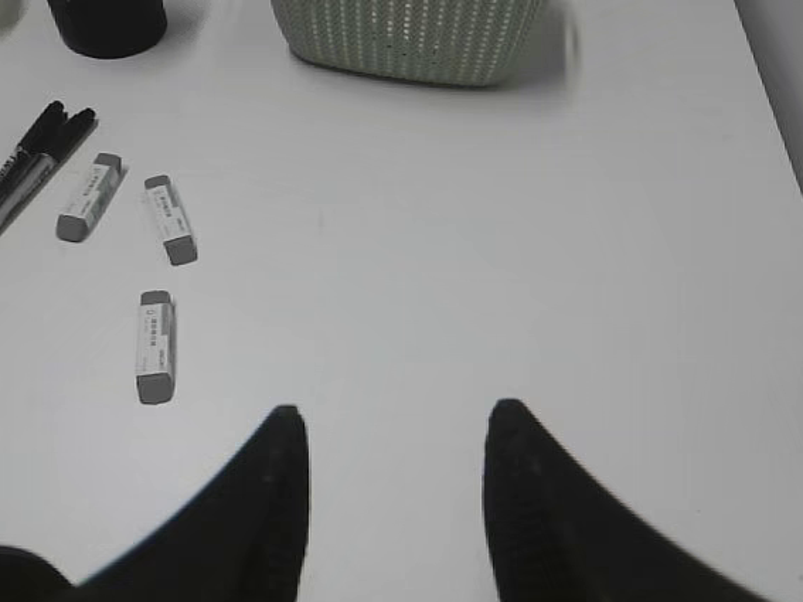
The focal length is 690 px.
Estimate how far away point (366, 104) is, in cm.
47.7
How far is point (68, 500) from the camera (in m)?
0.318
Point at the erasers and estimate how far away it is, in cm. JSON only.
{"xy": [157, 346], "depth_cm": 35.3}
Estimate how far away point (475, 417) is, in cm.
35.3
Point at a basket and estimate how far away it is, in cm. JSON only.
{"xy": [405, 36], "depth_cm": 45.3}
